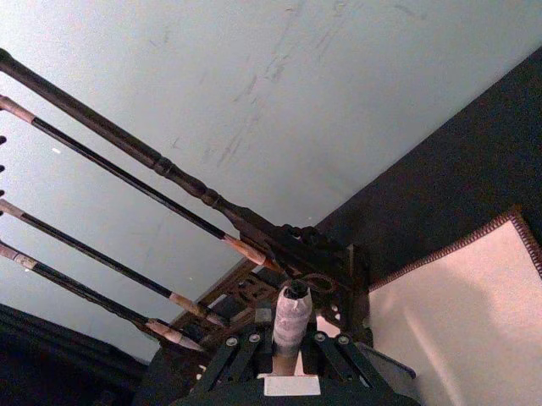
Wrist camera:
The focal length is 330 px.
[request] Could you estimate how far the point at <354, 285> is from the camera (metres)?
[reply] around 0.288 metres
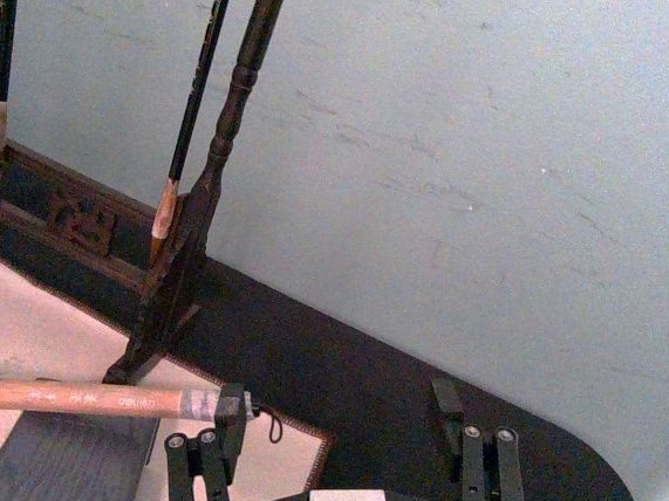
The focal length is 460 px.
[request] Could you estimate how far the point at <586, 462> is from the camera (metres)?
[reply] around 0.411 metres
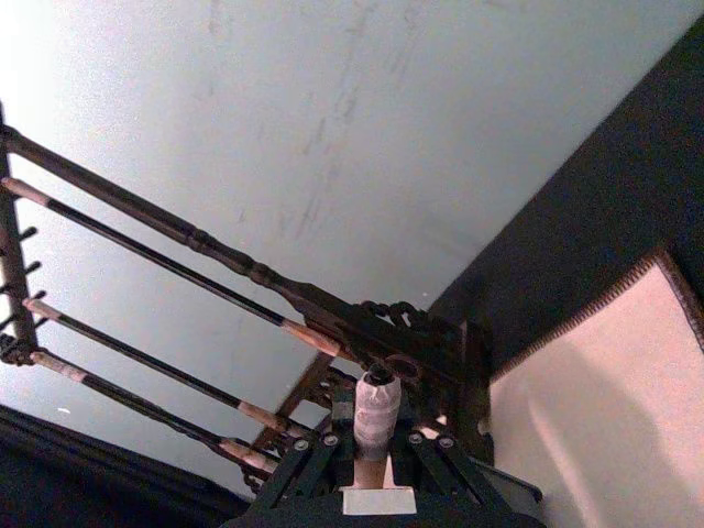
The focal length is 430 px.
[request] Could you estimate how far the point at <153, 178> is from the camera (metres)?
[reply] around 0.445 metres
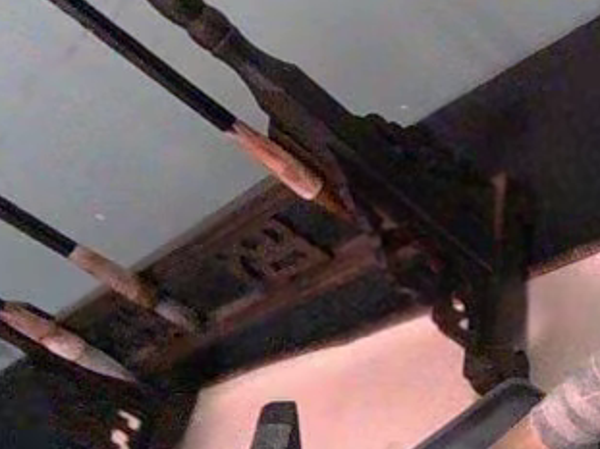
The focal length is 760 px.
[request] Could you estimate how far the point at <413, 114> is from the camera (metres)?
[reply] around 0.473 metres
